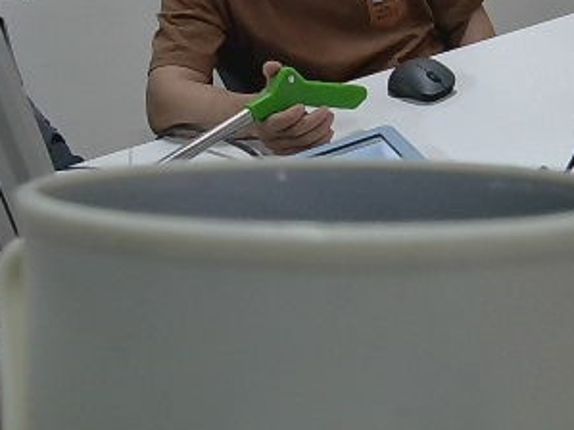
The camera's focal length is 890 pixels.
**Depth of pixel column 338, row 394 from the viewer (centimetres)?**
8.8 cm

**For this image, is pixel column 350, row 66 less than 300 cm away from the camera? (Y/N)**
Y

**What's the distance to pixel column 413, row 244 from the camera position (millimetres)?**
91 mm

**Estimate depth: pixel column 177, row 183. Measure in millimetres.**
248 mm

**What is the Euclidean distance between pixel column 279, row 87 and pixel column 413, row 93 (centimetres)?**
21.5 cm

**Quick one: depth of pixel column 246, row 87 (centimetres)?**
147.6 cm

